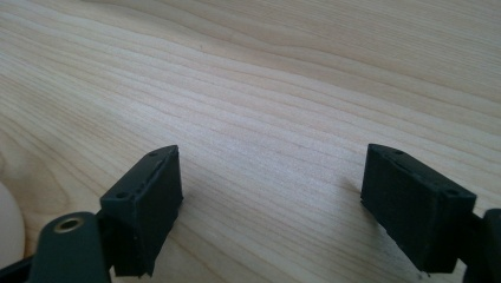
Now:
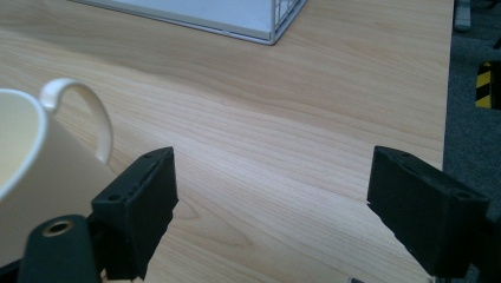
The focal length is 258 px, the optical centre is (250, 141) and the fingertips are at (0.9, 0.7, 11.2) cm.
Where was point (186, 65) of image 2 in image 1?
out of view
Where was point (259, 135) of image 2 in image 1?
[262, 102]
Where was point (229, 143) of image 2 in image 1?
[212, 115]
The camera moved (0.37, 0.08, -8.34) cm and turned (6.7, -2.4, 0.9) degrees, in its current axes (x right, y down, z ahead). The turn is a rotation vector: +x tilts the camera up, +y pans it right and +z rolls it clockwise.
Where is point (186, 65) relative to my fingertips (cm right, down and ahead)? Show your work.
Same point in image 1: out of view, so can't triangulate
Estimated depth: about 27.3 cm
Right of the camera = (x - centre x) * depth / focal length = (186 - 250) * 27.3 / 258 = -6.8 cm
Down from the camera = (y - centre y) * depth / focal length = (65 - 141) * 27.3 / 258 = -8.0 cm
From the fingertips = (right, down, depth) - fingertips = (-6.8, -8.0, 27.3) - (0.9, 0.7, 11.2) = (-7.7, -8.7, 16.1) cm
Is that point where the fingertips would close? no
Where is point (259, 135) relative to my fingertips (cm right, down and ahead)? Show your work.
Same point in image 1: (262, 102)
Lens distortion: small
Without the rotation = (262, 102) rotated by (-6.7, 2.4, -0.9) degrees = (272, 132)
Shift in x = 272 - 259 = 13 px
Pixels from centre = 272 - 250 = 22 px
Depth = (focal length * move right - pixels from centre * move ahead) / shift = (258 * 0.37 - 22 * (-8.34)) / 13 = (95.46 - (-183.48)) / 13 = 278.94 / 13 = 21.5 cm
Right of the camera = (x - centre x) * depth / focal length = (259 - 250) * 21.5 / 258 = 0.8 cm
Down from the camera = (y - centre y) * depth / focal length = (135 - 141) * 21.5 / 258 = -0.5 cm
From the fingertips = (right, down, depth) - fingertips = (0.8, -0.5, 21.5) - (0.9, 0.7, 11.2) = (-0.1, -1.2, 10.3) cm
Is that point where the fingertips would close? no
